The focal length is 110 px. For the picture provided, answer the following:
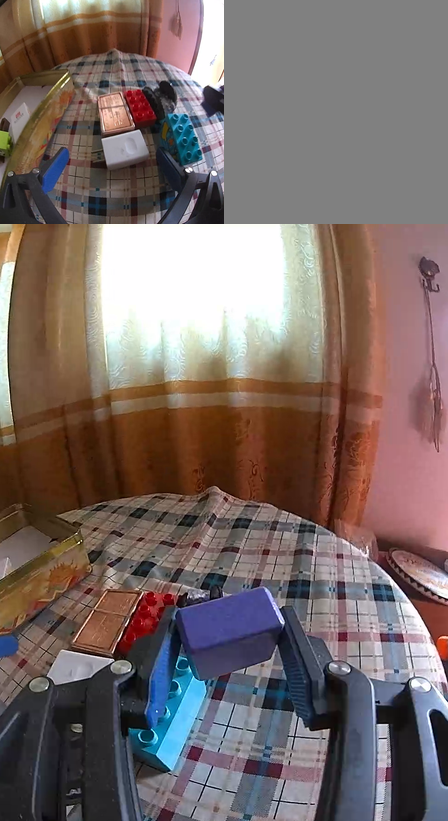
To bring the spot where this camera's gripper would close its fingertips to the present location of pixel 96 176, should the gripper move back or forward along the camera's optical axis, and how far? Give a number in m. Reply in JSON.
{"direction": "back", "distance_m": 0.022}

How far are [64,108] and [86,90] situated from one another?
6.0 cm

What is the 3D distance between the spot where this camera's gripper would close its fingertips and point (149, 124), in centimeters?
5.8

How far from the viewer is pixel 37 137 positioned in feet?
0.34

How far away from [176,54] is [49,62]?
92.5cm

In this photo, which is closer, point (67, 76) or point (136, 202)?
point (136, 202)

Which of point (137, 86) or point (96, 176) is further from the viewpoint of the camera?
point (137, 86)

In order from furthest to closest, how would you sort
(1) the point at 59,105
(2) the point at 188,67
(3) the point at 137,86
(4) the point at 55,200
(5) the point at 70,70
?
(2) the point at 188,67, (5) the point at 70,70, (3) the point at 137,86, (1) the point at 59,105, (4) the point at 55,200

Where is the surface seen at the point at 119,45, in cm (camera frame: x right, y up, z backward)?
(4.2, 39.6, -53.8)

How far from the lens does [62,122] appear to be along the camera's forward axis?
0.16m

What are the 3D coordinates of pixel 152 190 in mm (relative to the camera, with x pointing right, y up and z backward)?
(46, -89, -89)

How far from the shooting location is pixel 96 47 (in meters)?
0.51

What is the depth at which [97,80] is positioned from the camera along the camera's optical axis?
0.23 metres

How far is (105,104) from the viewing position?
0.515 feet

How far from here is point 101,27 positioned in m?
0.41

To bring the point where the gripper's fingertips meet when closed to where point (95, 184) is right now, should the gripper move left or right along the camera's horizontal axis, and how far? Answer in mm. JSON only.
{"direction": "left", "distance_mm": 19}

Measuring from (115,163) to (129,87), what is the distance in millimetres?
150

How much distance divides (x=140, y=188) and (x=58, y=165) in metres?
0.09

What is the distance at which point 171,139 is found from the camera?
10.1 centimetres

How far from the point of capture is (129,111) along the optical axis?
14.8cm

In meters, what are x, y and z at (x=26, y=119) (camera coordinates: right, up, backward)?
(-0.124, -0.008, -0.117)

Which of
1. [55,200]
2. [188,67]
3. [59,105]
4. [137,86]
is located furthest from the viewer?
[188,67]

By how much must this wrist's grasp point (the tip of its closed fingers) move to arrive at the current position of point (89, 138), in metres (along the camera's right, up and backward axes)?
(-0.031, 0.006, -0.011)

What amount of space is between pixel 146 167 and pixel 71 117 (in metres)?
0.14

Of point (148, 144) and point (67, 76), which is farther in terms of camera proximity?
point (67, 76)

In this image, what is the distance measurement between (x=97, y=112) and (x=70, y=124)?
0.05 meters

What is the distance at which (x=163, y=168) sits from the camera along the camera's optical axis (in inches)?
3.19
